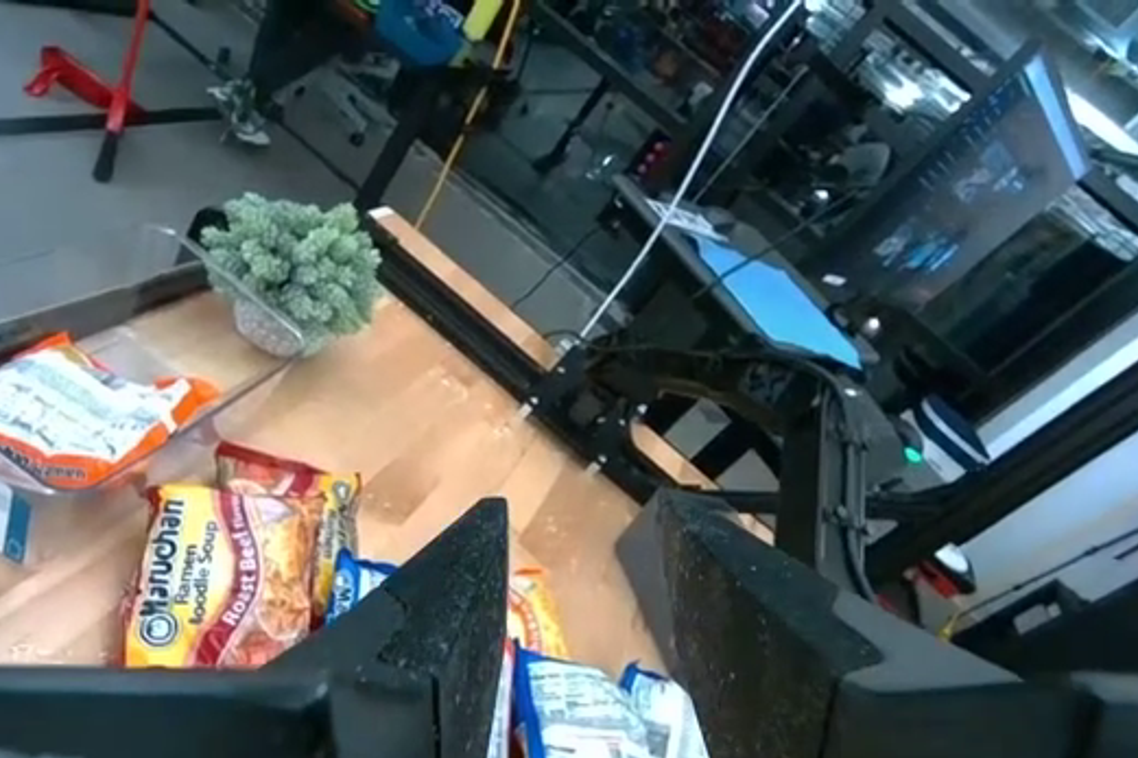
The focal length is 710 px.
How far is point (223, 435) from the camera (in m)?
0.541
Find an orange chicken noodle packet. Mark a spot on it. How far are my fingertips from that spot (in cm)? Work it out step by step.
Where the fingertips would meet: pixel (583, 524), depth ≈ 11.0 cm
Orange chicken noodle packet: pixel (217, 608), depth ≈ 42.3 cm
Forward = object depth - fingertip depth = 42.3 - 11.0 = 31.3 cm
Right of the fingertips ≈ -19.1 cm
Down from the fingertips ≈ 10.6 cm
Total distance = √(forward² + right² + down²) = √(31.3² + (-19.1)² + 10.6²) = 38.2 cm
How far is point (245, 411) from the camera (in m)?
0.545
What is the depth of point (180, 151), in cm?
233.0
